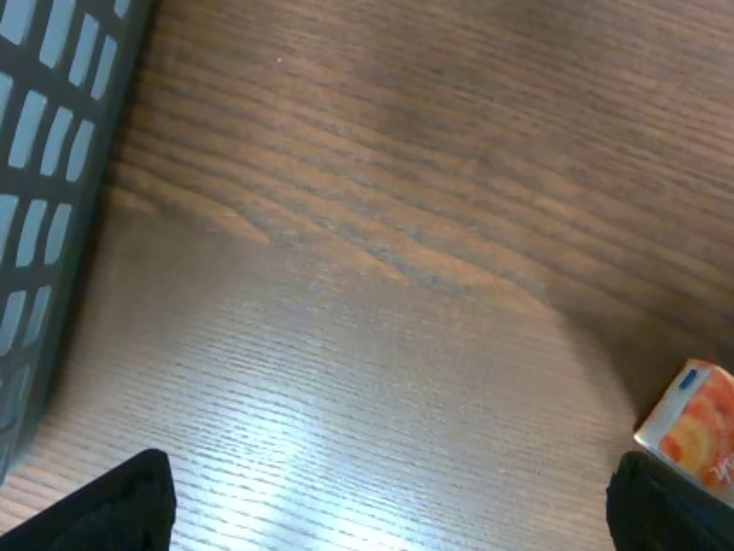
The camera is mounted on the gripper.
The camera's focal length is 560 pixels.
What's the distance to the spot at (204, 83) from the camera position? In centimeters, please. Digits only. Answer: 29.2
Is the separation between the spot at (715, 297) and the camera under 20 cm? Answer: no
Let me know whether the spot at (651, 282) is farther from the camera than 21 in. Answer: no
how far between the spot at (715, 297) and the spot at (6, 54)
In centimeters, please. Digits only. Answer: 32.6
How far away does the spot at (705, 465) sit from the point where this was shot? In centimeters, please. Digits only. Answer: 26.1
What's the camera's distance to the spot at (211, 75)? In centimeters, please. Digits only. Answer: 29.2
